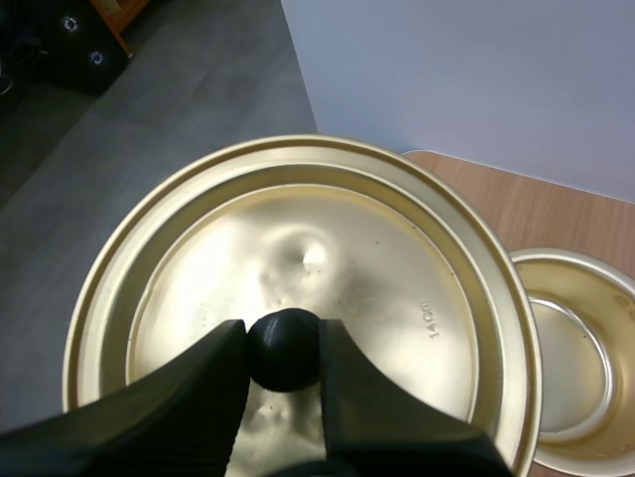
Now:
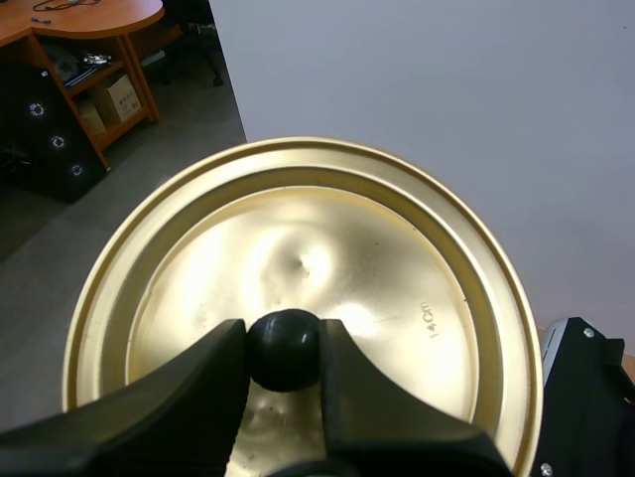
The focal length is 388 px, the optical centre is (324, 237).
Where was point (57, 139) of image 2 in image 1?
[68, 21]
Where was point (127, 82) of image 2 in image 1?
out of view
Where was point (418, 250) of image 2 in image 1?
moved
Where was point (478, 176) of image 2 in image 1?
out of view
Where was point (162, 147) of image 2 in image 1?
[184, 26]
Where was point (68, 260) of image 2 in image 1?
[104, 157]
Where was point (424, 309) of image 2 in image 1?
moved
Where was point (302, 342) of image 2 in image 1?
moved
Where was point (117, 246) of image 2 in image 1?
moved
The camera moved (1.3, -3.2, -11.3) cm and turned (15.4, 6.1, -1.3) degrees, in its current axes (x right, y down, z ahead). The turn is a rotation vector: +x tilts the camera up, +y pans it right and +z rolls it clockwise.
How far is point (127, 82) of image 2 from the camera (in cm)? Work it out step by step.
In image 1: out of view, so can't triangulate
Depth by eye ≈ 221.6 cm
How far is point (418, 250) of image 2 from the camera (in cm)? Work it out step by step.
In image 1: it moved, so can't triangulate
Depth by eye ≈ 14.6 cm
